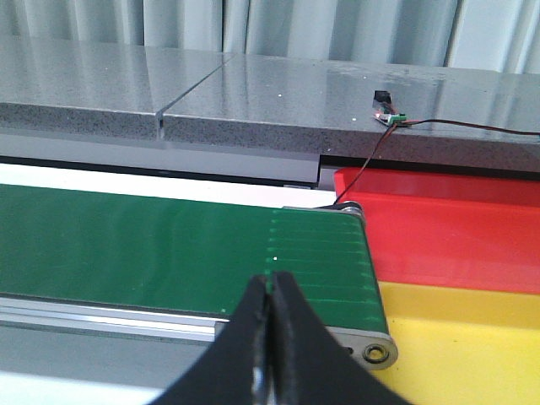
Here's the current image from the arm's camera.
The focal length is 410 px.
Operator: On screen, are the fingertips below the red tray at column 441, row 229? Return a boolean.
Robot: True
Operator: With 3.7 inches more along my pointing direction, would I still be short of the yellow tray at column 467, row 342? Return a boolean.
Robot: True
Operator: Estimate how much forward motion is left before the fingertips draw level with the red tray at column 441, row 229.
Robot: 14.5 inches
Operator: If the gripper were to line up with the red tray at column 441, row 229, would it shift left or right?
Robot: Right
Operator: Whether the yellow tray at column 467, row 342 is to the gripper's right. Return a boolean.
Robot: True
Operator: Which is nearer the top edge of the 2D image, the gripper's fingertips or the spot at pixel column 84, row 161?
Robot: The spot at pixel column 84, row 161
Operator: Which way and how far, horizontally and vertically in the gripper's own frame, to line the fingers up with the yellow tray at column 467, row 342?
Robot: Right: 6.3 inches; down: 6.5 inches
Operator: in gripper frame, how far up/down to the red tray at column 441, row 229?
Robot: Down: 6.0 inches
